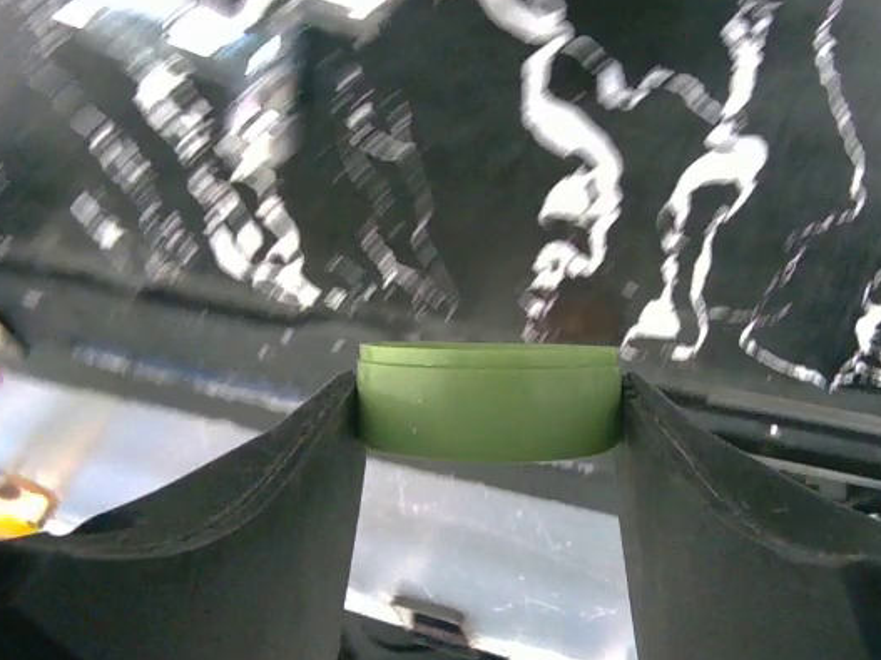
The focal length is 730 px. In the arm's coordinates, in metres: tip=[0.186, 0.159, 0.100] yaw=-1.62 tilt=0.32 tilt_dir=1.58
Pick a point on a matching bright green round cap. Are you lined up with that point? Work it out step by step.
Matching bright green round cap: at (490, 403)
Where the gripper would land: (586, 129)
Gap right in the picture ≈ 0.007 m (measured parallel to the ground, though from here the point appears left of the landing spot)
Gap up in the picture ≈ 0.027 m (measured parallel to the ground, though from here the point appears below the landing spot)
Picture right, in the arm's axes = (cos(yaw), sin(yaw)) = (cos(-1.62), sin(-1.62)) = (-0.049, -0.999)
Picture up, in the arm's axes = (-sin(yaw), cos(yaw)) = (0.999, -0.049)
Move = gap right * picture right + gap up * picture up = 0.007 * (-0.049, -0.999) + 0.027 * (0.999, -0.049) = (0.027, -0.008) m
New position = tip + move = (0.186, 0.159) + (0.027, -0.008) = (0.213, 0.151) m
Distance to move = sqrt(0.027^2 + (-0.008)^2) = 0.028 m
Lined up (within 0.02 m)? 0.028 >= 0.02, so no
